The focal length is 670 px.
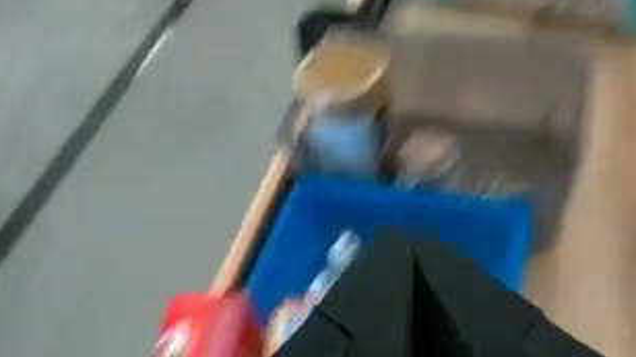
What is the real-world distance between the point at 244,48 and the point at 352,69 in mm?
1714

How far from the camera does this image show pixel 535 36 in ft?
1.945

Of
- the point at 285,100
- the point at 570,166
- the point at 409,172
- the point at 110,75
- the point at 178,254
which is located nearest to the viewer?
the point at 570,166

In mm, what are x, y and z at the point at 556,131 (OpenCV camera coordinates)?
(184, -37, 506)

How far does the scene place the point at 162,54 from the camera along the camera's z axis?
2.143m

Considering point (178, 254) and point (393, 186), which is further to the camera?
point (178, 254)

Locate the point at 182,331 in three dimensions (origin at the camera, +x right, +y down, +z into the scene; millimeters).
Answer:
(-60, 68, 305)

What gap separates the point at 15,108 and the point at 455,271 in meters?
2.239

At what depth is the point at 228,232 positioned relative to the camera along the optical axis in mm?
1604

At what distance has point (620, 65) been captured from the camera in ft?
1.800

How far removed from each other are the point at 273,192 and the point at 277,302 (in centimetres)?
10.1

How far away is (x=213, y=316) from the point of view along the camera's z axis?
0.307m

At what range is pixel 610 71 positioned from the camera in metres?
0.546

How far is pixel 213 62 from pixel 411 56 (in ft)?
5.337

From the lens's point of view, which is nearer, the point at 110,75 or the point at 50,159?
the point at 50,159

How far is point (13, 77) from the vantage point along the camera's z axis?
87.36 inches

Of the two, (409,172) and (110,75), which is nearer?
(409,172)

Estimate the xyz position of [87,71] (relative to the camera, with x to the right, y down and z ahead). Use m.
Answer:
(-0.736, -0.347, 2.160)

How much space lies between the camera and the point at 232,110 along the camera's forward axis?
189.7 cm

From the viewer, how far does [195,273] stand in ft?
5.066

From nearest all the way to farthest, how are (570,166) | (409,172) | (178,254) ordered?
(570,166) → (409,172) → (178,254)

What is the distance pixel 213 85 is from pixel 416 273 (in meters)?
1.947
